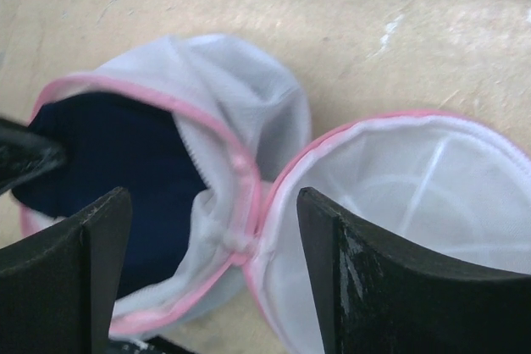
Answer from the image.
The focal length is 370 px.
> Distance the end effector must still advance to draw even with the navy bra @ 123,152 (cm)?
5.2 centimeters
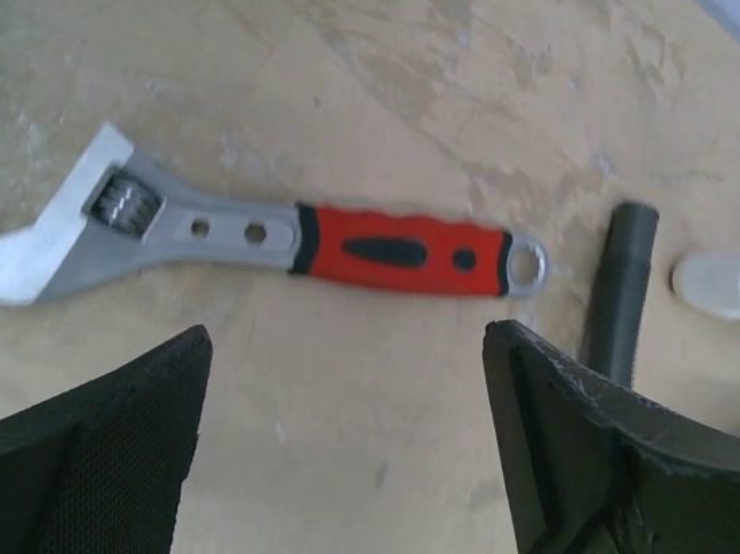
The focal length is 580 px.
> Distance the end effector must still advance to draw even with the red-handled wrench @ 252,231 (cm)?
7.1 centimeters
